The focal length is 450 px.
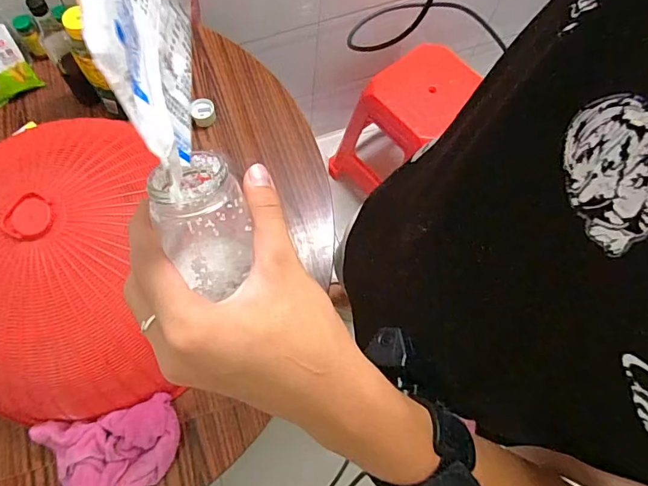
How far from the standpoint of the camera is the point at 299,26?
1360 millimetres

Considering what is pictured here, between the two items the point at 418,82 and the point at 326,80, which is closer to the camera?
the point at 418,82

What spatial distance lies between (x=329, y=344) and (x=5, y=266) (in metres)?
0.584

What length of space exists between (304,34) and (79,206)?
1.018 m

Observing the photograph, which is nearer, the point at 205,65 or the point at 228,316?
the point at 228,316

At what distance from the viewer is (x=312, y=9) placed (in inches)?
51.92

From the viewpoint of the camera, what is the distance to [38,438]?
67.7 cm

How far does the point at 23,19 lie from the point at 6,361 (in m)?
0.799

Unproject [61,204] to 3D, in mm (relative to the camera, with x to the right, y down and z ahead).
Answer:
(-388, -56, 626)

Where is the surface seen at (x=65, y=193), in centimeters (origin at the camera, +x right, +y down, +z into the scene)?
(-38.8, -7.3, 63.4)

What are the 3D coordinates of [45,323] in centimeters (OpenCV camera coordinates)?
(-39.4, 11.4, 60.1)

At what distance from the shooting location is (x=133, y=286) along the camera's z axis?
0.251 meters

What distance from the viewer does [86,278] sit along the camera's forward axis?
2.023ft

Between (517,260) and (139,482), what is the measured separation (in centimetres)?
62.8

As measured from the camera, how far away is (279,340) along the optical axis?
228mm

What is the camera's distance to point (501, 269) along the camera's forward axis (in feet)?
1.674

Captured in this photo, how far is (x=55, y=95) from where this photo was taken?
1030mm

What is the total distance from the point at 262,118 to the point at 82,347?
2.031ft

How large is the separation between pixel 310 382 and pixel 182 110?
0.156 m

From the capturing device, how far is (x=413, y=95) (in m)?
1.430

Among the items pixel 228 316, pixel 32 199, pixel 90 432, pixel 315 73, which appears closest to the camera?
pixel 228 316

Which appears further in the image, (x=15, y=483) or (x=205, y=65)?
(x=205, y=65)

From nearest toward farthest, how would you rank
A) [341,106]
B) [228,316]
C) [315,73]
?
[228,316]
[315,73]
[341,106]
